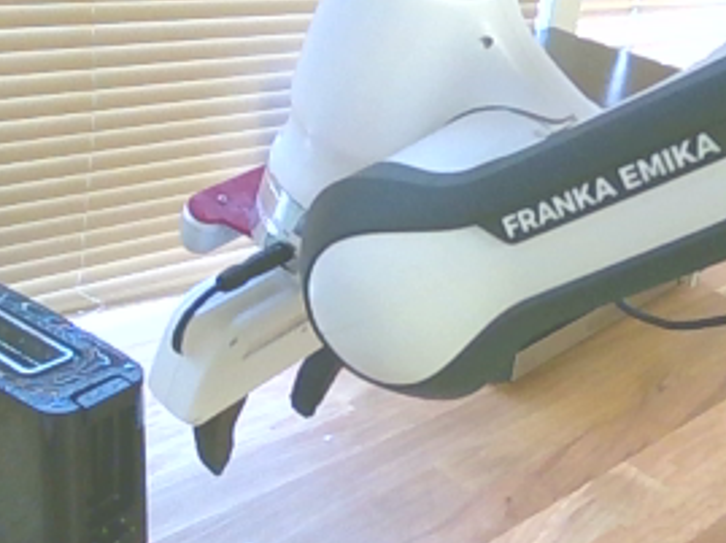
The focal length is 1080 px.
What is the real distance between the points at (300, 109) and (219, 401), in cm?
16.4
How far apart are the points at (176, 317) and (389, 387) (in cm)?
15.6
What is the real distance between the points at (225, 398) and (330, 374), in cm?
13.8
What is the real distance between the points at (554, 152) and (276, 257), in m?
0.218
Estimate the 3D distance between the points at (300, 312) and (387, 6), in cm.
18.9
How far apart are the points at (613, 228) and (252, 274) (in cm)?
22.9
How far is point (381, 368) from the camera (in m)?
0.421
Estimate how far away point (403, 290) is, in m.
0.401
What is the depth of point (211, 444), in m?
0.636
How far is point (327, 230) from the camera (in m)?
0.419
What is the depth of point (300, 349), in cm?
60.9
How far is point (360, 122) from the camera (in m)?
0.487
